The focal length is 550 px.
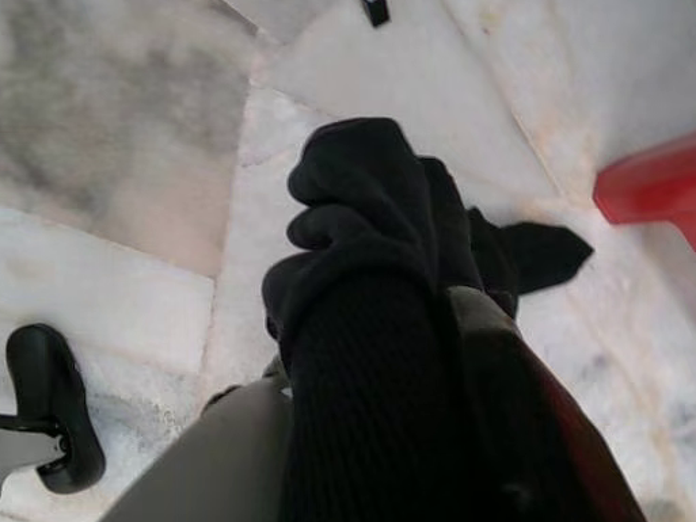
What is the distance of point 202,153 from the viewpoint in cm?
63.8

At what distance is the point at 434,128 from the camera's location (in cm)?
64.0

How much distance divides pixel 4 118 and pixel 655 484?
2.894 ft

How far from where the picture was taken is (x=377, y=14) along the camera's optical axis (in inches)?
24.67

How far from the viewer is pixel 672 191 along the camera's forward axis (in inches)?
20.66

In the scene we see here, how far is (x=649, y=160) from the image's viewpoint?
0.571 meters

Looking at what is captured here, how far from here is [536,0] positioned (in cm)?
64.2

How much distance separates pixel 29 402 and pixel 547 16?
73.4 cm

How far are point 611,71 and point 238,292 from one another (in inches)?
19.91

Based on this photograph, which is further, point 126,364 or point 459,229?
point 126,364

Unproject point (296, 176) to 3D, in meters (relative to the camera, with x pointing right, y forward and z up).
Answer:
(-0.013, 0.135, 0.021)

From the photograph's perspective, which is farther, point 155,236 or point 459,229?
point 155,236

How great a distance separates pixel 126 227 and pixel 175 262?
71mm

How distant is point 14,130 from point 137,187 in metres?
0.163

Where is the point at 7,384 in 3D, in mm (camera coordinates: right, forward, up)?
(-406, 639, -147)

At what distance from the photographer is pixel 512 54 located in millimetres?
641

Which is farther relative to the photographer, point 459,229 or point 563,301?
point 563,301

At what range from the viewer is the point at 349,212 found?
106 millimetres

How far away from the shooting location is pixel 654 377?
640 mm

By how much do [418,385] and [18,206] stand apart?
70.1cm

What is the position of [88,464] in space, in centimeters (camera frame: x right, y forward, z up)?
(-29.1, 60.4, -22.8)
